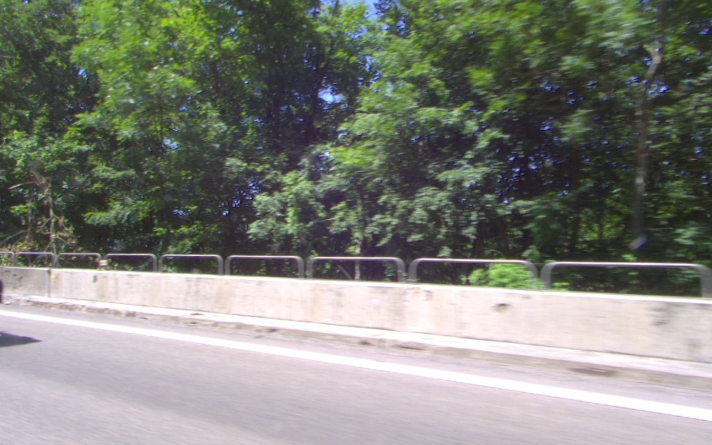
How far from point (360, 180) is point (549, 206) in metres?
4.87

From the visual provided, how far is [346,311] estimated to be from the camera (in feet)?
28.0

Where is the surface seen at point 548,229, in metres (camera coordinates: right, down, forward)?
(4.18, 0.14, 11.24)

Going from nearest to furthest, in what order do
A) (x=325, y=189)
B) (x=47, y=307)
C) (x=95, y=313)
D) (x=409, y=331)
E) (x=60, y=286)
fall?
(x=409, y=331)
(x=95, y=313)
(x=47, y=307)
(x=60, y=286)
(x=325, y=189)

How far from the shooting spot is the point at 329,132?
18.3 m

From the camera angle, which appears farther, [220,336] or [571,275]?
[571,275]

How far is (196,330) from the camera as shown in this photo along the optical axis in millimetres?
8881

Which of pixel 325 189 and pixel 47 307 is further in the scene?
pixel 325 189

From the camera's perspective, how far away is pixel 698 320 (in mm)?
5980

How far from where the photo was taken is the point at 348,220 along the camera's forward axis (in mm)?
15026

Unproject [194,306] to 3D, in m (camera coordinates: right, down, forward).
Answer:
(-3.29, 1.65, 10.51)

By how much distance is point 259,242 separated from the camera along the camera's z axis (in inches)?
749

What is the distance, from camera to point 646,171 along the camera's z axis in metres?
11.0

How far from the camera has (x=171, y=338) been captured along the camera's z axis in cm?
820

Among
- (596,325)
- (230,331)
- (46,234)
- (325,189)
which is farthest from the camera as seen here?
(46,234)

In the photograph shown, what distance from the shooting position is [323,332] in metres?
7.96

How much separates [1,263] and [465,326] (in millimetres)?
6692

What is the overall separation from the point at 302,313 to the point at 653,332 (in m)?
5.34

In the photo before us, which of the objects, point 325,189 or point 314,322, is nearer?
point 314,322

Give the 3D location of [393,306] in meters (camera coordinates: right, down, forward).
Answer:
(0.59, 1.27, 8.07)

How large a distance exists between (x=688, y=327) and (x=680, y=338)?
162 millimetres

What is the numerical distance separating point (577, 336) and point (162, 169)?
539 inches

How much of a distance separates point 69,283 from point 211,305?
5.00 m
